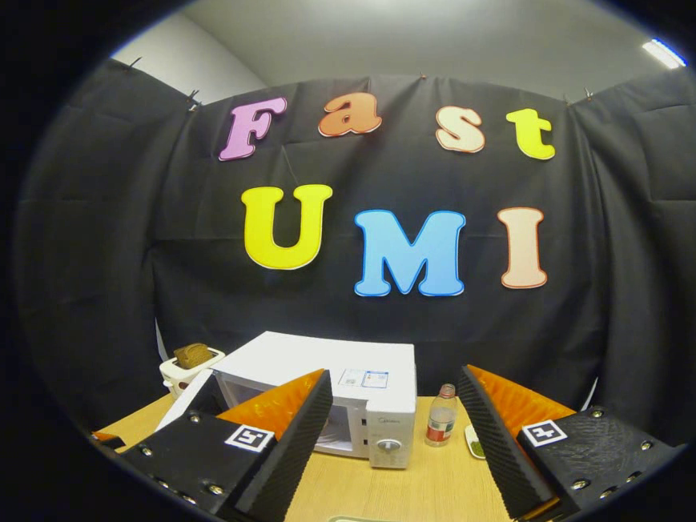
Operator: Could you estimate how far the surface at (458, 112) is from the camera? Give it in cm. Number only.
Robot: 73.9
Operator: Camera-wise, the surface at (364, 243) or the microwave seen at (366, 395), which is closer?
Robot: microwave seen at (366, 395)
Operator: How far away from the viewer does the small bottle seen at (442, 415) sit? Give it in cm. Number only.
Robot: 41.8
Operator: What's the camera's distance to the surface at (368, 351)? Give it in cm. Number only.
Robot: 57.1
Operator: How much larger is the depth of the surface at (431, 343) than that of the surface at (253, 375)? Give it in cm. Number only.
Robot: 31.1
